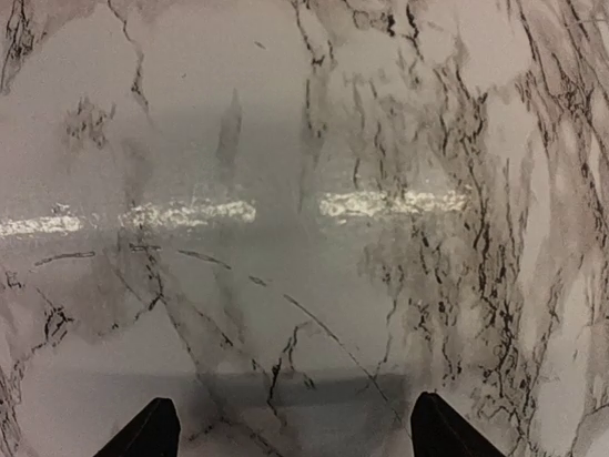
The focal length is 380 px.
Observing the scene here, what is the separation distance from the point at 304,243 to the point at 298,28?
5.8cm

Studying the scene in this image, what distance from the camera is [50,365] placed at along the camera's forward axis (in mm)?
98

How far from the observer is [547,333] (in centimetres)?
10.5

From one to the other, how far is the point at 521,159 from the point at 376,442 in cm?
9.6

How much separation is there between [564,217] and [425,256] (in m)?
0.050

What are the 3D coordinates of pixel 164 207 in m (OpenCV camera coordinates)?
(-0.037, -0.005, 0.096)

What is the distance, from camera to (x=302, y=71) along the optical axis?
95 millimetres

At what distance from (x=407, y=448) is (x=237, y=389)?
5.7 centimetres

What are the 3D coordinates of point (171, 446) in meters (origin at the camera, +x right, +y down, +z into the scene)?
(-0.035, 0.059, 0.087)

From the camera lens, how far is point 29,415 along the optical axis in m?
0.099

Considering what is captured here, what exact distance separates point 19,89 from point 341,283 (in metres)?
0.114

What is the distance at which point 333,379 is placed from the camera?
0.334 feet

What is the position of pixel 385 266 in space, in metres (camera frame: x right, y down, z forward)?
(0.022, 0.010, 0.100)

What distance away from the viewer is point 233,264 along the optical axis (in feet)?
0.322

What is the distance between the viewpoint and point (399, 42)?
0.313 ft

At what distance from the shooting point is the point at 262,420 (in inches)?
4.01

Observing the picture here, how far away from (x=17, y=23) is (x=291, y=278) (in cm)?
12.2

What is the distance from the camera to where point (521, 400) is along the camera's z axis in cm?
10.6
